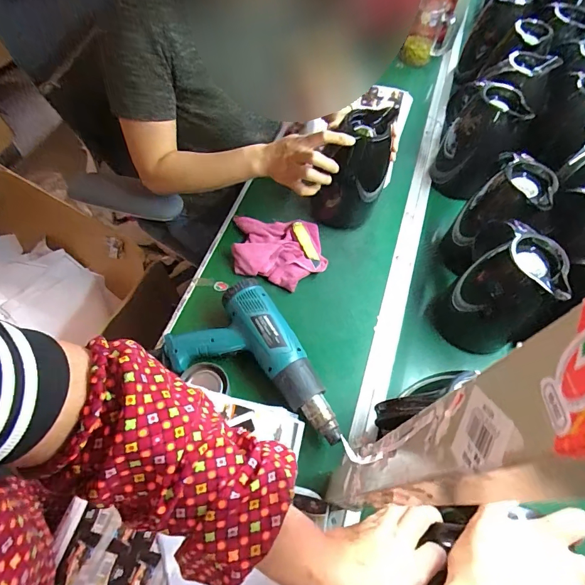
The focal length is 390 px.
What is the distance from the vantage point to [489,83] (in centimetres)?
71.7

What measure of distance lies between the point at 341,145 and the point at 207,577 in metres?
0.568

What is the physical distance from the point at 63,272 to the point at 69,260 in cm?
5.4

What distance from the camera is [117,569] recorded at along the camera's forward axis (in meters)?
0.472

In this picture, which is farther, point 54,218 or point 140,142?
point 54,218

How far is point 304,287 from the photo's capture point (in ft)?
2.312

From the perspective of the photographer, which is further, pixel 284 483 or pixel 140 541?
pixel 140 541

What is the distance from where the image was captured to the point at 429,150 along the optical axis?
0.897 metres

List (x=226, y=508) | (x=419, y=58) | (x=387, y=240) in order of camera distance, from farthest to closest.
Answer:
(x=419, y=58), (x=387, y=240), (x=226, y=508)

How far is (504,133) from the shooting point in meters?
0.735

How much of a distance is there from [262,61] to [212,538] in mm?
600

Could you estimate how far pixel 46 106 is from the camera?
1469 millimetres

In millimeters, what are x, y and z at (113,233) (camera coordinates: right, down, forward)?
(-543, -180, 1179)

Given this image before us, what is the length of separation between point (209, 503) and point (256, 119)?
2.292 ft

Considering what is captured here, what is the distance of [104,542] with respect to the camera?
483mm

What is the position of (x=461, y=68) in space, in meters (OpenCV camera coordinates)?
(0.448, -0.595, 1.027)

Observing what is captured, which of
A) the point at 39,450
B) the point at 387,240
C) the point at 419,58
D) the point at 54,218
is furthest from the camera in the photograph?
the point at 54,218

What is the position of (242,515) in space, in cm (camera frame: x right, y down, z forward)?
(-3.7, 16.4, 28.5)

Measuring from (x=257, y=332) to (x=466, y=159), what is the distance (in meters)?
0.570

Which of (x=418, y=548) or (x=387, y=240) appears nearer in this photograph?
(x=418, y=548)

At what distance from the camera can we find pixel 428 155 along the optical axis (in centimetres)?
88.9

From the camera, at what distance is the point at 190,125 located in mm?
760

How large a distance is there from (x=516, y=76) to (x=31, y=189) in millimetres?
1280
